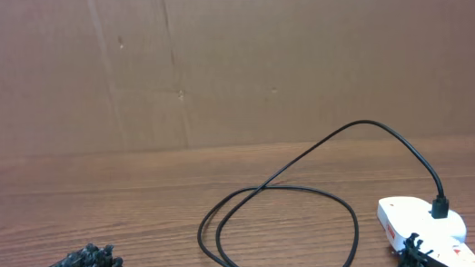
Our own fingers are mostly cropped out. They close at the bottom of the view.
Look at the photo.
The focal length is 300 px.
What's the along-axis gap between the gripper tips and the connector at column 440, row 205?
A) 26.2 cm
B) 39.9 cm
C) 17.3 cm
C
is the connector at column 440, row 205 more right than the gripper fingers
A) Yes
B) No
A
